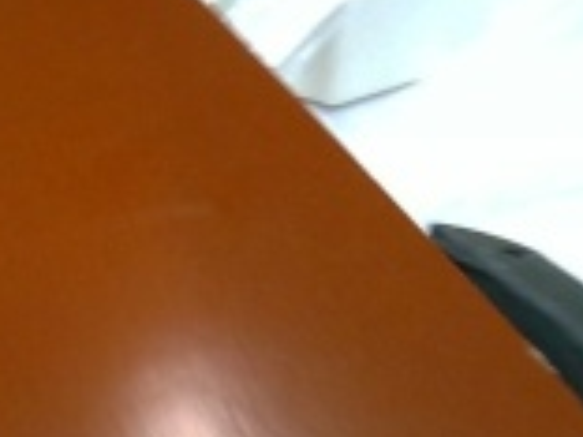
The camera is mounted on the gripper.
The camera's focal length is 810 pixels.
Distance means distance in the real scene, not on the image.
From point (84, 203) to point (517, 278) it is 1.9 inches.
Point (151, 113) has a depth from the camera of 4.4 inches.
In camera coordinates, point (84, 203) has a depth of 3.6 inches.
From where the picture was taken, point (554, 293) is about 3.8 inches away.
